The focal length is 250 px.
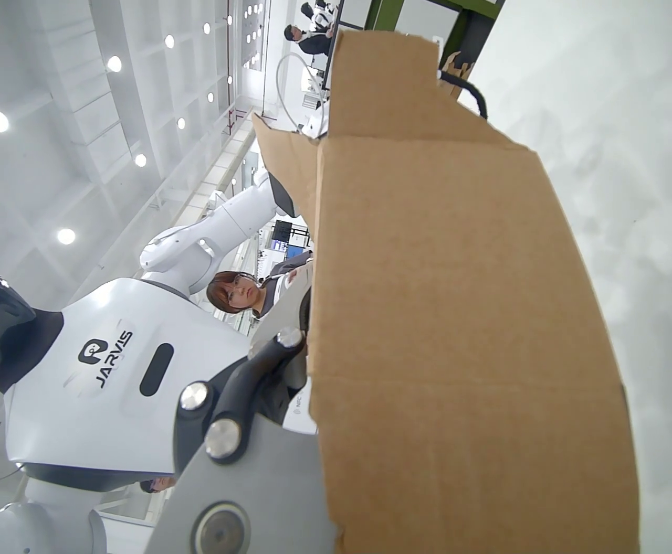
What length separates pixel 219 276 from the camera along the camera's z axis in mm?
1068

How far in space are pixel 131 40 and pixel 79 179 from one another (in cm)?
239.6

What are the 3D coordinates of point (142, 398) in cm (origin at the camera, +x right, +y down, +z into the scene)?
(-23.4, 17.1, 30.3)

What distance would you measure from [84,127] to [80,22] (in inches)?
56.46

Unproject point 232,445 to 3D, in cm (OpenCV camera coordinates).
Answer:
(-2.1, 4.0, 5.3)

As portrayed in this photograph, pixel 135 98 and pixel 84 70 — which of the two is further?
pixel 135 98

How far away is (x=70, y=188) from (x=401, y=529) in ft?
18.099

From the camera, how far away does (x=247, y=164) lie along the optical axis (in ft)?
20.428

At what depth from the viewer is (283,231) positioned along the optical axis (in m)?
5.933

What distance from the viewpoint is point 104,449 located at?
271 mm

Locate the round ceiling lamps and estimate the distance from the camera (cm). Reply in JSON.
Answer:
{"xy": [66, 236], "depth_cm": 362.2}

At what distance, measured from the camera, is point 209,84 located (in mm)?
5586

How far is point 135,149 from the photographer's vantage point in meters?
4.452

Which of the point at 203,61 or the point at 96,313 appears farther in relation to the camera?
the point at 203,61

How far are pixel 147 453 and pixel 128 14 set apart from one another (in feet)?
19.254

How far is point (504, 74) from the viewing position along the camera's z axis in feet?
1.185

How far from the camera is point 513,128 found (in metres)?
0.339

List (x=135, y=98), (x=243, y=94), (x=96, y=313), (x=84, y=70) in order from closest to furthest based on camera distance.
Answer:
(x=96, y=313) → (x=84, y=70) → (x=135, y=98) → (x=243, y=94)
